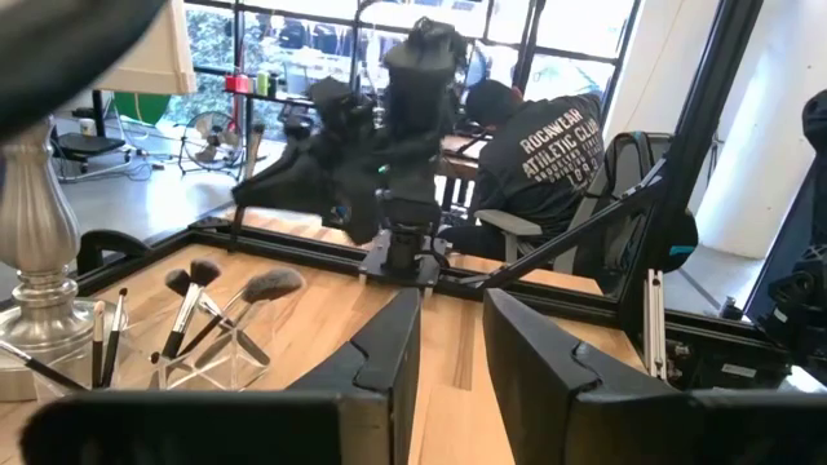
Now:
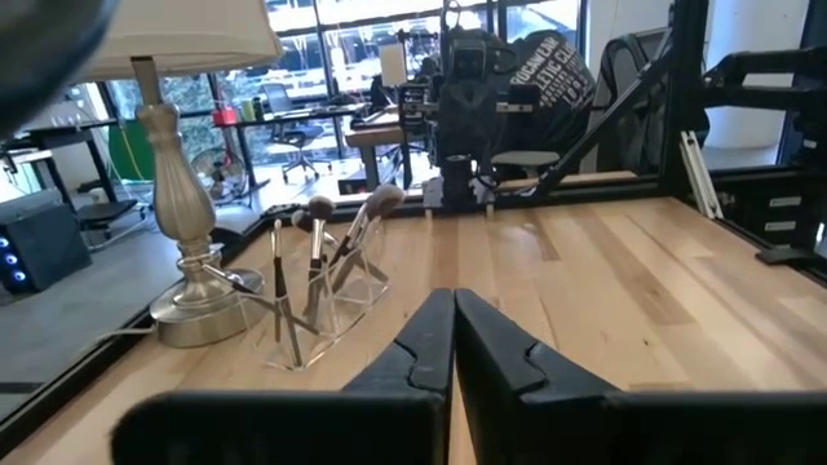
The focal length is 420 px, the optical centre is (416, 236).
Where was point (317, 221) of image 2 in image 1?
[193, 286]
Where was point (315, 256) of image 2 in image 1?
[178, 328]
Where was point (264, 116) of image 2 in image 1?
[276, 94]
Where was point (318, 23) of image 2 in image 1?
[356, 19]
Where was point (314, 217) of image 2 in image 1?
[192, 281]
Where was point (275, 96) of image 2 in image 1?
[294, 76]
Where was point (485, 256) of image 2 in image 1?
hidden
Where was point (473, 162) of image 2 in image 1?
[425, 236]
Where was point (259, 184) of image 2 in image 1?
[257, 157]
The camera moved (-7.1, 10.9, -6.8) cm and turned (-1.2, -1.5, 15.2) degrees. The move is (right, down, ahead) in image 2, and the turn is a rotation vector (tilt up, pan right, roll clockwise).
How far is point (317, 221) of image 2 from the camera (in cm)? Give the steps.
Same point in image 1: (193, 286)
Lens distortion: small
Corrected for the turn = (193, 286) rotated by (1.2, 1.5, -15.2) degrees = (227, 331)
Shift in y = 331 - 221 = 110 px
Pixels from centre = 331 - 236 = 95 px
Depth = (focal length * move down - pixels from centre * move ahead) / shift = (420 * 10.9 - 95 * (-6.8)) / 110 = (4578 - (-646)) / 110 = 5224 / 110 = 47.5 cm
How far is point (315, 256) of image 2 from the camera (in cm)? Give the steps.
Same point in image 1: (178, 328)
Lens distortion: small
Corrected for the turn = (178, 328) rotated by (1.2, 1.5, -15.2) degrees = (224, 374)
Shift in y = 374 - 256 = 118 px
Pixels from centre = 374 - 236 = 138 px
Depth = (focal length * move down - pixels from centre * move ahead) / shift = (420 * 10.9 - 138 * (-6.8)) / 118 = (4578 - (-938.4)) / 118 = 5516.4 / 118 = 46.7 cm
